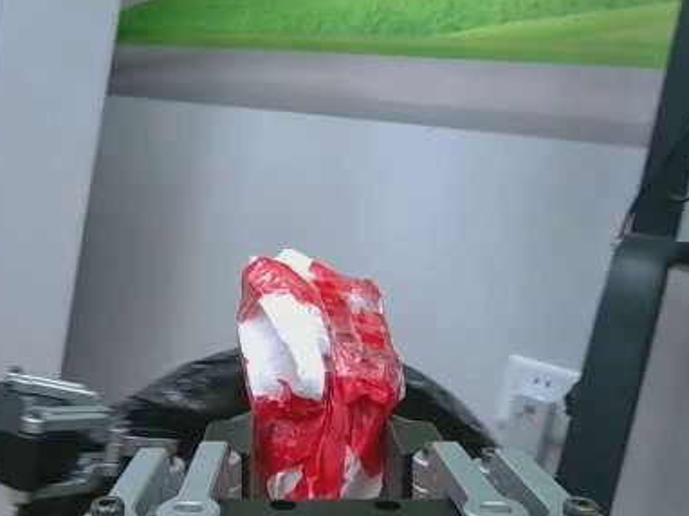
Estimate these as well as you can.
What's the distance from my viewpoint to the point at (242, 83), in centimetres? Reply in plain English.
Approximately 104.0 centimetres.
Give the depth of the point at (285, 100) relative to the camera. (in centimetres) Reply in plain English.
I'd say 100.6 centimetres.
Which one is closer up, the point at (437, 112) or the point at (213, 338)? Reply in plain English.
I'd say the point at (437, 112).
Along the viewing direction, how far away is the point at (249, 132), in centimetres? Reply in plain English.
I'd estimate 103.3 centimetres.
